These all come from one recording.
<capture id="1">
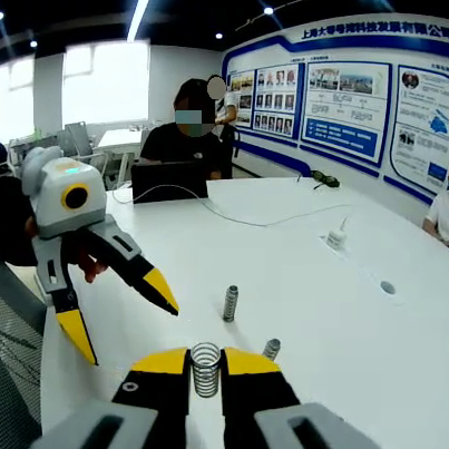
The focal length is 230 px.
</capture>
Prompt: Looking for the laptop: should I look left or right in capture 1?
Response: left

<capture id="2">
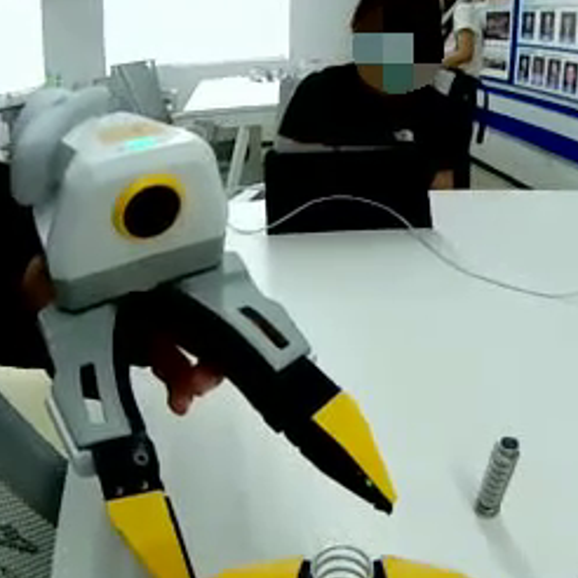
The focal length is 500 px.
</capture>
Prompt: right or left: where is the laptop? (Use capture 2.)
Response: right

